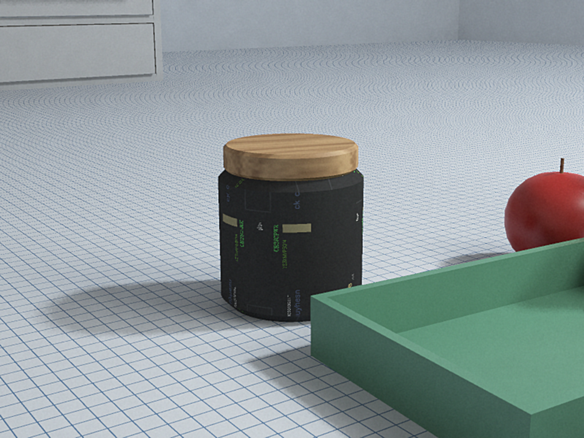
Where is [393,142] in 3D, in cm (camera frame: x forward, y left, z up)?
(109.1, -13.2, 9.9)

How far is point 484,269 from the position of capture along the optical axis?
48.5 centimetres

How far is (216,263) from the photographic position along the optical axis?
0.59 m

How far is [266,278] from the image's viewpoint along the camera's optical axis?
1.557 ft

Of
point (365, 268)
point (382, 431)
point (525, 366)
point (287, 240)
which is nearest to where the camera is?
point (382, 431)

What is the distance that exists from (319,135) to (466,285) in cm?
13.0

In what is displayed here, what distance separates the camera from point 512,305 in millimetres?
501

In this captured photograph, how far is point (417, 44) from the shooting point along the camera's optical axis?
3.48 metres

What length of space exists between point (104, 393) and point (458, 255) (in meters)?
0.30

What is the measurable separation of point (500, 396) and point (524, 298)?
19.8 cm

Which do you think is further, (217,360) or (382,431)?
(217,360)

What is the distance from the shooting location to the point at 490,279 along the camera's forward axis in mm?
490

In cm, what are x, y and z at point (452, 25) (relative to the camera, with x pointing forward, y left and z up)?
(382.5, -73.0, 87.6)

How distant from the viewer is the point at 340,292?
0.44 metres

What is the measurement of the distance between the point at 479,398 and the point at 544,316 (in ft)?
0.56

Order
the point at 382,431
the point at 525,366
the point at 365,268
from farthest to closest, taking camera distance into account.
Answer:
the point at 365,268, the point at 525,366, the point at 382,431

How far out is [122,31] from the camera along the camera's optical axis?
6.116 feet

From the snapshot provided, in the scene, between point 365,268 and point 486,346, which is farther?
point 365,268

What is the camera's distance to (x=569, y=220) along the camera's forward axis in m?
0.54

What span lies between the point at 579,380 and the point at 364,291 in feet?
0.37

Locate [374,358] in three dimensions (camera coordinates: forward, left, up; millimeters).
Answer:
(390, -38, -65)

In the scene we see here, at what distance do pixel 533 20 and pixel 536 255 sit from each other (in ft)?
10.57
